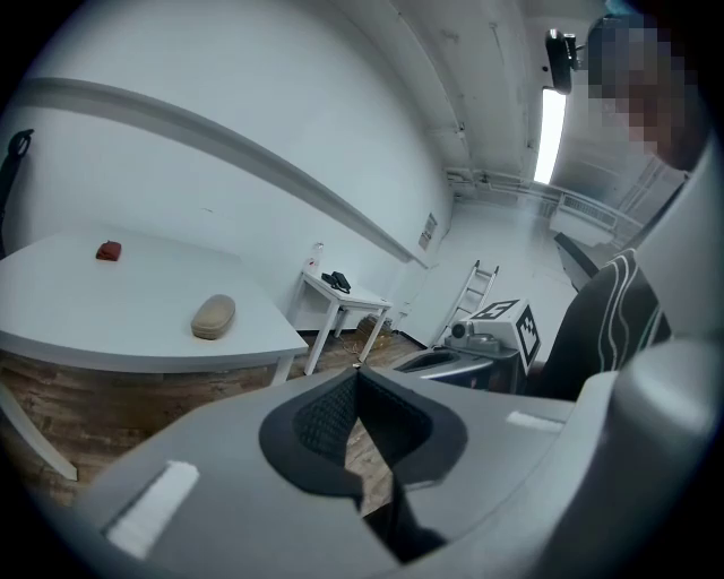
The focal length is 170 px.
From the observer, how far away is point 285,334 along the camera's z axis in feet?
1.55

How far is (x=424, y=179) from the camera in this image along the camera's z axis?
6.371 ft

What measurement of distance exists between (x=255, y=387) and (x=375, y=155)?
2.10 m

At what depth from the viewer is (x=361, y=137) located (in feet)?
3.80

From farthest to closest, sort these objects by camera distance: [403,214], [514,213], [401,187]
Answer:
[514,213], [403,214], [401,187]

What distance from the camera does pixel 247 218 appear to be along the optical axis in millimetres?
998

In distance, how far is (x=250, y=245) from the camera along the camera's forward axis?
108.7 centimetres

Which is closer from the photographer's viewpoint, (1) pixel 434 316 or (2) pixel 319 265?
(2) pixel 319 265

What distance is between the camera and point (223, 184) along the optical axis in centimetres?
79.8

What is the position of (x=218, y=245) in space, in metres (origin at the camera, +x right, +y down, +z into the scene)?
(-0.953, -0.290, 0.933)

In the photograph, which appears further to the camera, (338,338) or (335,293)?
(338,338)

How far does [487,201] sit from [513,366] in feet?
11.76

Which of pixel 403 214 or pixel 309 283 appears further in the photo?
pixel 403 214

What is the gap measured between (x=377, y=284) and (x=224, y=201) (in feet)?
6.25

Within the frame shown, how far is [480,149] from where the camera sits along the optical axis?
1.61 metres

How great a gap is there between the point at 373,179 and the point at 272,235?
1.04 meters

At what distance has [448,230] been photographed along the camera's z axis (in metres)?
2.97

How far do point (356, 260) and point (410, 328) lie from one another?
1861mm

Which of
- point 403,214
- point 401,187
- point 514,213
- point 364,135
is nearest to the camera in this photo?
point 364,135

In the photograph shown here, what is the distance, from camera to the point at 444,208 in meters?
2.60

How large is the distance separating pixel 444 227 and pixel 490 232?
0.83 metres

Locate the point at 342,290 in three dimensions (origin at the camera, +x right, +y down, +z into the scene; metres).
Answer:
(-0.147, 0.008, 1.313)

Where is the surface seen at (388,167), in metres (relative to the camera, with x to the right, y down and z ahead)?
(0.273, -1.212, 1.485)
